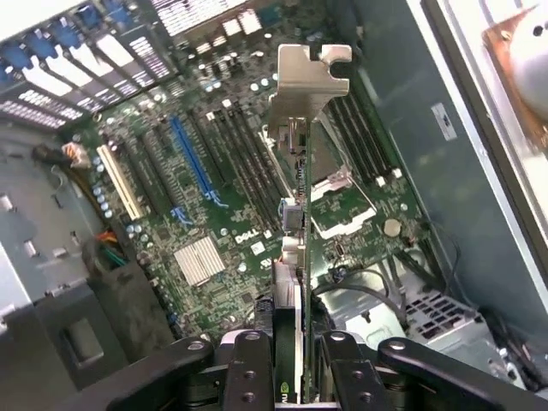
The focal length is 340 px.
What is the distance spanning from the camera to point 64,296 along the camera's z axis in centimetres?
24.3

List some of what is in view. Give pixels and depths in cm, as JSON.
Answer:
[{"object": "gpu", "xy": [296, 256], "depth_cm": 15.3}, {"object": "motherboard", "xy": [206, 256], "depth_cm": 36.8}]

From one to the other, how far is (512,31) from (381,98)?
190mm

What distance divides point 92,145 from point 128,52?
0.128 meters

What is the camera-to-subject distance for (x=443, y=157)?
0.290m

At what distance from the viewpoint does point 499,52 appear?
15.56 inches

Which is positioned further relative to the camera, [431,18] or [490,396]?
[431,18]

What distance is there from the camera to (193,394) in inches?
3.64

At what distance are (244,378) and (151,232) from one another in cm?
32.0

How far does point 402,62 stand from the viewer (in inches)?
11.14

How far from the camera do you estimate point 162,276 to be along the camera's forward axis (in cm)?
37.6

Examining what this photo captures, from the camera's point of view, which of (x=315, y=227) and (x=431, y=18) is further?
(x=315, y=227)

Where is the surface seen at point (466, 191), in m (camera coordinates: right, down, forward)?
(0.159, -0.015, 0.275)

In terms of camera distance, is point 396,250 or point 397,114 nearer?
point 397,114

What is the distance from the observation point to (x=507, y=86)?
39.9 cm

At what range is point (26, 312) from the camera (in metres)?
0.228

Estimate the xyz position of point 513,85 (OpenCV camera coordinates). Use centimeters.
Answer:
(28.5, -14.8, 39.6)

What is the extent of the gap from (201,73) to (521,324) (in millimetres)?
395
